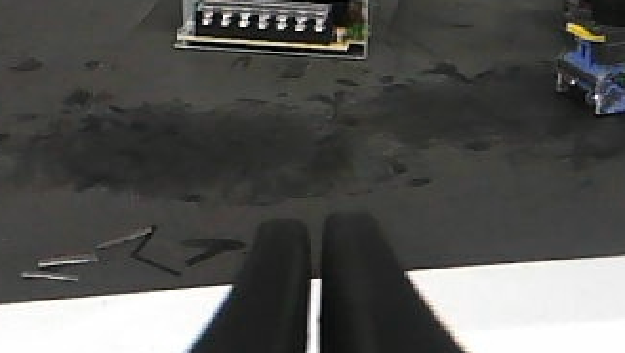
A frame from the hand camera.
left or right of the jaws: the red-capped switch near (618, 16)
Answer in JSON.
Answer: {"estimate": "right"}
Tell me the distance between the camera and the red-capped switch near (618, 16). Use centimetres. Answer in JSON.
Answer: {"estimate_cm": 40.0}
